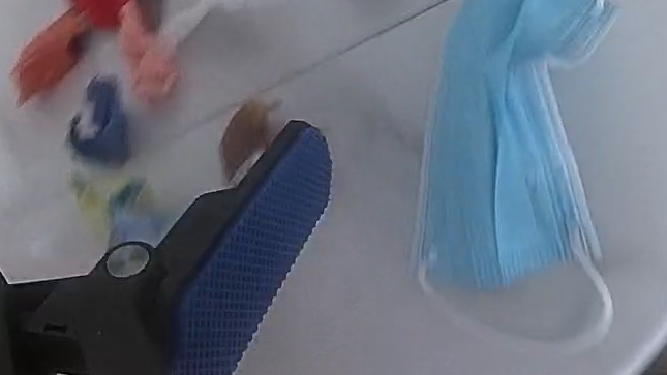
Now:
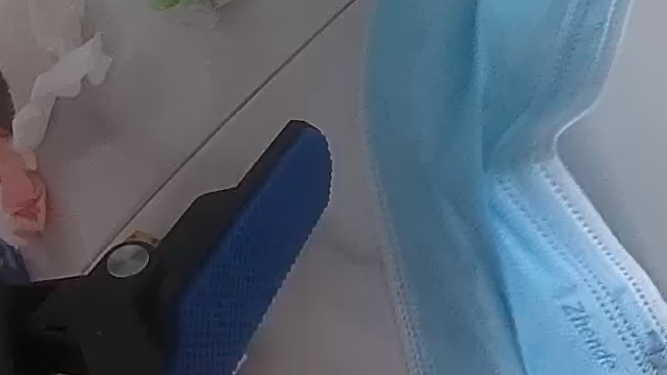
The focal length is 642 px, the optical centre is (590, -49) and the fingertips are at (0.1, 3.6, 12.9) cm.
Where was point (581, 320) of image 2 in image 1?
[533, 191]
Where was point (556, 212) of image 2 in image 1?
[537, 118]
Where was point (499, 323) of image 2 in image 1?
[486, 183]
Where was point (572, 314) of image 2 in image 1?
[529, 185]
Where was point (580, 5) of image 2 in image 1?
[578, 25]
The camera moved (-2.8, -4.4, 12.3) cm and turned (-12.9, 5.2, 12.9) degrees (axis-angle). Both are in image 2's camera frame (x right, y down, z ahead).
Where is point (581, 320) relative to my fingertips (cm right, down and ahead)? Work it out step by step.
Same point in image 1: (533, 191)
Lens distortion: too large to triangulate
Estimated depth ≈ 12.8 cm
Right of the camera ≈ -0.2 cm
Down from the camera ≈ 8.4 cm
From the fingertips = (right, down, depth) - fingertips = (-0.2, 8.4, 12.8) - (0.1, 3.6, 12.9) = (-0.3, 4.8, -0.1) cm
Is that point where the fingertips would close? no
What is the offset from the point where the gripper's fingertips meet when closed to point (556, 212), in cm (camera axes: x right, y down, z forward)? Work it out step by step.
Same point in image 1: (537, 118)
Lens distortion: noticeable, but triangulation still works here
Corrected for the turn = (537, 118) rotated by (12.9, -5.2, -12.9) degrees = (503, -14)
Shift in y = -14 - 212 = -226 px
Pixels from centre = -14 - (-49) = 35 px
Depth = (focal length * move down - pixels from centre * move ahead) / shift = (642 * (-4.4) - 35 * 12.3) / (-226) = (-2824.8 - 430.5) / (-226) = -3255.3 / (-226) = 14.4 cm
Right of the camera ≈ -0.8 cm
Down from the camera ≈ 6.2 cm
From the fingertips = (right, down, depth) - fingertips = (-0.8, 6.2, 14.4) - (0.1, 3.6, 12.9) = (-0.9, 2.6, 1.5) cm
Is that point where the fingertips would close? no
